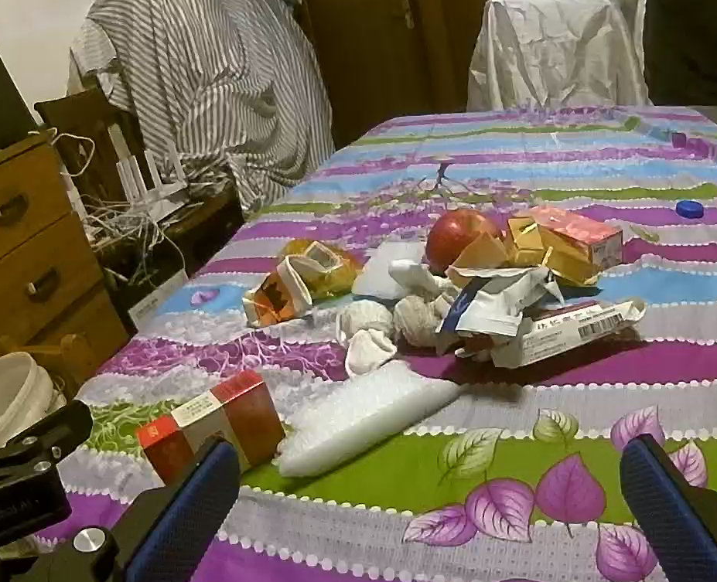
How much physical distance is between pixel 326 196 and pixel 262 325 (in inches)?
15.80

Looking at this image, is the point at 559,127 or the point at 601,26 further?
the point at 601,26

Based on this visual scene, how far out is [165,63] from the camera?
4.673 ft

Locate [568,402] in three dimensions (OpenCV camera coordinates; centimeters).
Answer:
(13.3, 7.2, 27.8)

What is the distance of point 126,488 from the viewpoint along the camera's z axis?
0.29 m

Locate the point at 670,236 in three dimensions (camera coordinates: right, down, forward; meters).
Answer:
(0.348, -0.065, 0.450)

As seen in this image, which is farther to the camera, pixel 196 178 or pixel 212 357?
pixel 196 178

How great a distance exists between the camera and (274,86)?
70.78 inches

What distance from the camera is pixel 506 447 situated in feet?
0.85

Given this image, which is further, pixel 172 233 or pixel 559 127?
pixel 172 233

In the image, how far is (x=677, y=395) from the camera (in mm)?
251

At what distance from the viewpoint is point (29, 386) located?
421 millimetres

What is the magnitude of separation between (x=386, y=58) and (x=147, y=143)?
5.267 feet

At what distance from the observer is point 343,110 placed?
272.5cm

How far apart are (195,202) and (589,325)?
54.57 inches

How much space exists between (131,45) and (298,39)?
111.5 cm

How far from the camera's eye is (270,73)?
1792mm

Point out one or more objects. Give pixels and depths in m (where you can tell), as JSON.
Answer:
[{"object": "red apple", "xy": [461, 234]}, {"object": "red box", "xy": [213, 427]}, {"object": "blue cap", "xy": [687, 208], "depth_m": 0.500}]
